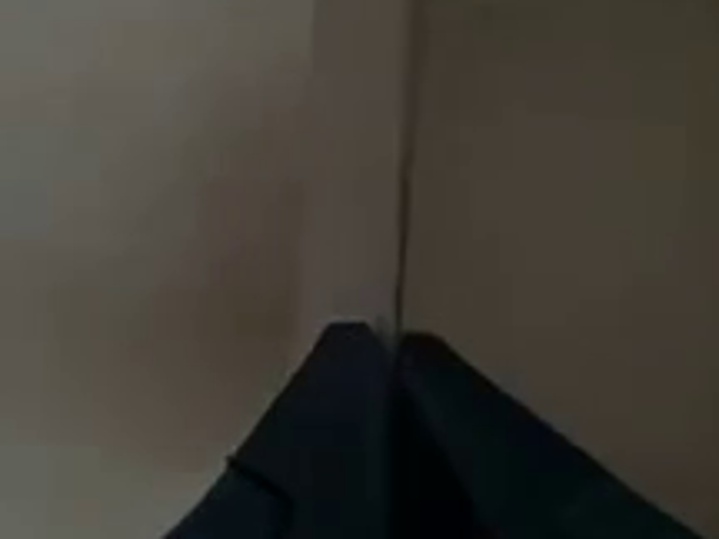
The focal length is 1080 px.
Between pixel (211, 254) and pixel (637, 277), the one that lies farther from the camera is pixel (211, 254).
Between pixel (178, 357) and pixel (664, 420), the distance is 8.6 centimeters.
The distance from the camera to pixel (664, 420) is 16.7 centimeters.
